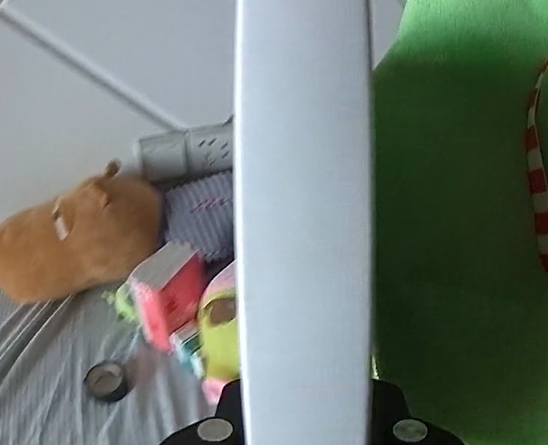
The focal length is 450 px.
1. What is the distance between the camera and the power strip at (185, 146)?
~70.8cm
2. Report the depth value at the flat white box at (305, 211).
~5.2cm
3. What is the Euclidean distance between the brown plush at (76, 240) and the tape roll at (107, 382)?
~19.8cm
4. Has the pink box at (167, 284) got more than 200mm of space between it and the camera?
yep
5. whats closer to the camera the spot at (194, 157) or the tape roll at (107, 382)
the tape roll at (107, 382)
